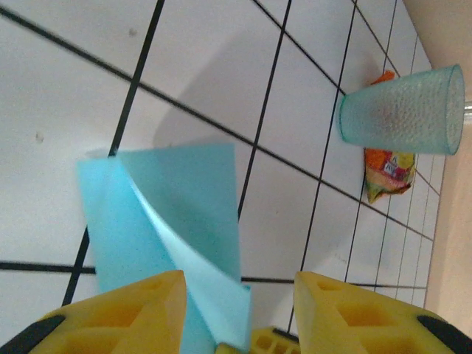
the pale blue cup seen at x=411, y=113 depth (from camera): 0.246 m
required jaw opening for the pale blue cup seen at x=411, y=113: 0.066 m
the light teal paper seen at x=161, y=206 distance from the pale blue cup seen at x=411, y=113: 0.219 m
